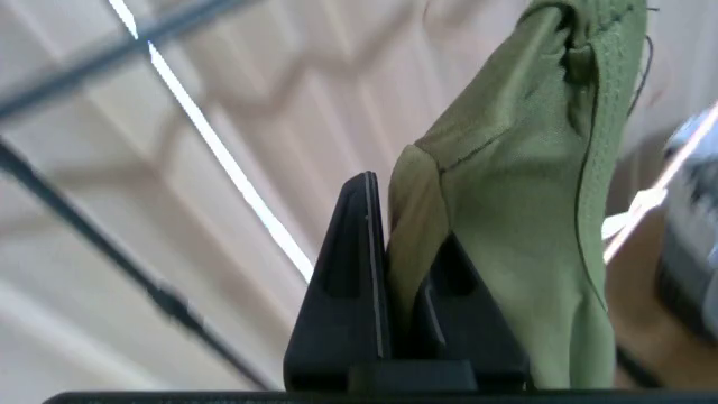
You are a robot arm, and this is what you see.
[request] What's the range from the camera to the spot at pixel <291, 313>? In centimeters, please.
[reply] I'd say 82.6 cm.
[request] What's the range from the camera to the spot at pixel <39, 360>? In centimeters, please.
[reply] I'd say 65.7 cm.
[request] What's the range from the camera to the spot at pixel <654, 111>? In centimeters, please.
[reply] I'd say 91.0 cm.
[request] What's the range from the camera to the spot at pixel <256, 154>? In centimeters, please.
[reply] I'd say 57.1 cm.
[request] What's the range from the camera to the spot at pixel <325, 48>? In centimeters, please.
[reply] I'd say 55.4 cm.
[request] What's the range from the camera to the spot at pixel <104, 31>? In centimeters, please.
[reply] I'd say 44.2 cm.
